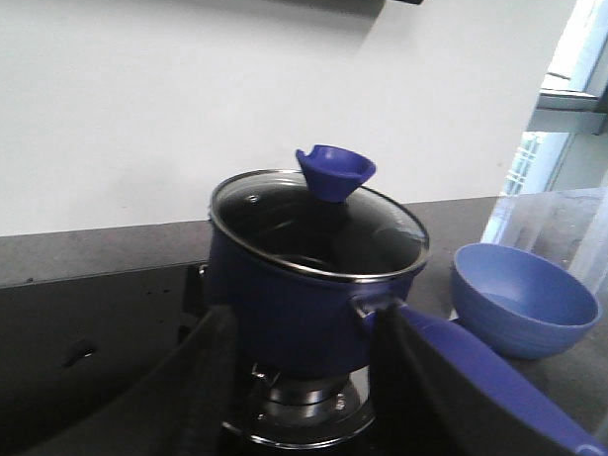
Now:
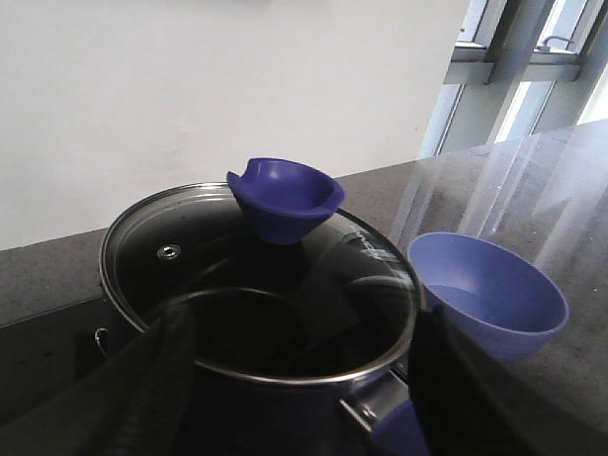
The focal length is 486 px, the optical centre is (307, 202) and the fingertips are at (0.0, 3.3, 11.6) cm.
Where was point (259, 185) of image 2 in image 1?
[318, 160]
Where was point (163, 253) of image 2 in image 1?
[249, 198]
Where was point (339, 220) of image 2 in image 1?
[374, 196]
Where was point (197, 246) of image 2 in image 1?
[273, 208]
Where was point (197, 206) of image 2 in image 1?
[278, 185]
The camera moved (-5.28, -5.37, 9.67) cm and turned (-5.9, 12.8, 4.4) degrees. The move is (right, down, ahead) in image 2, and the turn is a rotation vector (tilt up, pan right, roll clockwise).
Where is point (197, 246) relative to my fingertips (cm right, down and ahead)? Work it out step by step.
Match in image 1: (273, 208)
Lens distortion: small
Corrected for the turn = (273, 208) rotated by (5.9, -12.8, -4.4) degrees = (159, 164)
Disparity in y = 164 - 246 = -82 px
Pixels from centre = 164 - 202 = -38 px
Depth = (focal length · move down - pixels from centre · move ahead) / disparity = (486 · (-5.37) - (-38) · 9.67) / (-82) = (-2609.82 - (-367.46)) / (-82) = -2242.36 / (-82) = 27.3 cm
Right of the camera = (x - centre x) · depth / focal length = (197 - 307) · 27.3 / 486 = -6.2 cm
Down from the camera = (y - centre y) · depth / focal length = (246 - 202) · 27.3 / 486 = 2.5 cm
Offset = (right, down, depth) - fingertips = (-6.2, 2.5, 27.3) - (0.0, 3.3, 11.6) = (-6.2, -0.8, 15.7) cm
If I closed now, would that point be between the fingertips? no
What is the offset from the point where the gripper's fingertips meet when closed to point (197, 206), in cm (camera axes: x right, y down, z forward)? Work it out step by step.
Match in image 1: (278, 185)
Lens distortion: small
Corrected for the turn = (278, 185) rotated by (5.9, -12.8, -4.4) degrees = (162, 139)
Disparity in y = 139 - 206 = -67 px
Pixels from centre = 139 - 202 = -63 px
Depth = (focal length · move down - pixels from centre · move ahead) / disparity = (486 · (-5.37) - (-63) · 9.67) / (-67) = (-2609.82 - (-609.21)) / (-67) = -2000.61 / (-67) = 29.9 cm
Right of the camera = (x - centre x) · depth / focal length = (197 - 307) · 29.9 / 486 = -6.8 cm
Down from the camera = (y - centre y) · depth / focal length = (206 - 202) · 29.9 / 486 = 0.2 cm
Offset = (right, down, depth) - fingertips = (-6.8, 0.2, 29.9) - (0.0, 3.3, 11.6) = (-6.8, -3.1, 18.3) cm
If I closed now, would that point be between the fingertips? no
